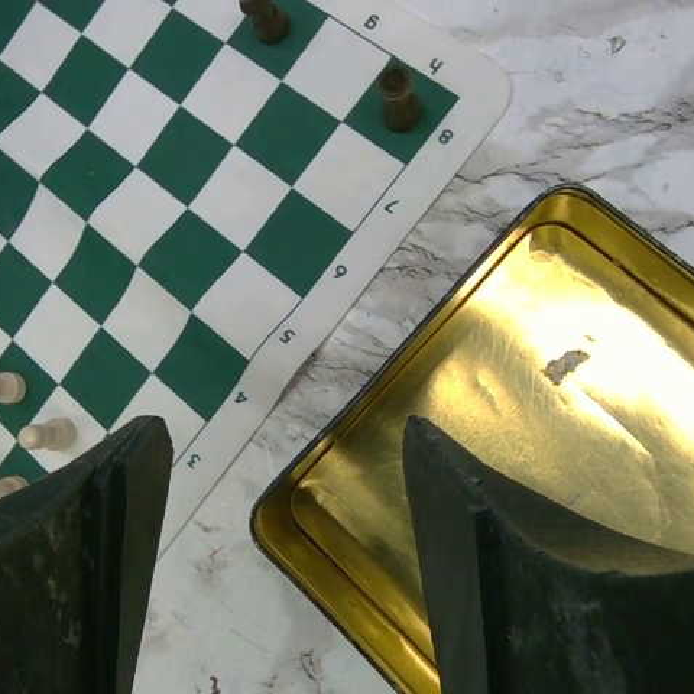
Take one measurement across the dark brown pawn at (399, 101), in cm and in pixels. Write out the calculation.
Real size ≈ 2.9 cm
Opposite edges: (392, 65), (405, 130)
Size in pixels = √((405 - 392)² + (130 - 65)²) = 66 px
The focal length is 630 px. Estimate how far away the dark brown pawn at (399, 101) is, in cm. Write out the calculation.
Distance = focal length · real size / size in pixels = 630 · 2.9 / 66 = 27.7 cm
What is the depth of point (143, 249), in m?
0.306
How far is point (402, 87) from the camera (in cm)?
24.8
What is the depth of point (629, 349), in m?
0.244
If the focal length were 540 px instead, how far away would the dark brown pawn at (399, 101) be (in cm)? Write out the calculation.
Distance = focal length · real size / size in pixels = 540 · 2.9 / 66 = 23.7 cm
